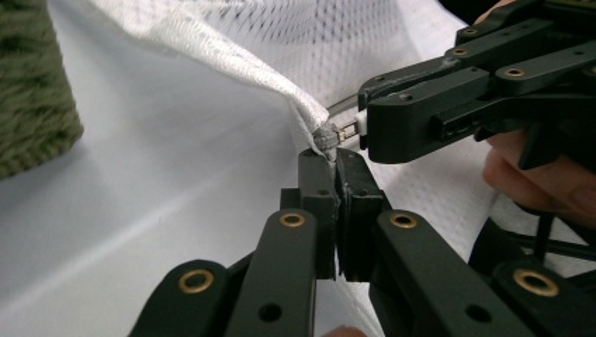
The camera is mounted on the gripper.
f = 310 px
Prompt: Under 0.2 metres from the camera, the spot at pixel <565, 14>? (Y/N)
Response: Y

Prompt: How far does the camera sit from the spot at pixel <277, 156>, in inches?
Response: 6.0 inches

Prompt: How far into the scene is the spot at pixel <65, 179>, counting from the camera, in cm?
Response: 10.9 centimetres

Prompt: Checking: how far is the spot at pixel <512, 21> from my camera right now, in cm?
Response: 12.1 centimetres

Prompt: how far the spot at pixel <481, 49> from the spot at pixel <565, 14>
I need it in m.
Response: 0.037 metres

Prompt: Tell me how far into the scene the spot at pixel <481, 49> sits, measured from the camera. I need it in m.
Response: 0.106 metres

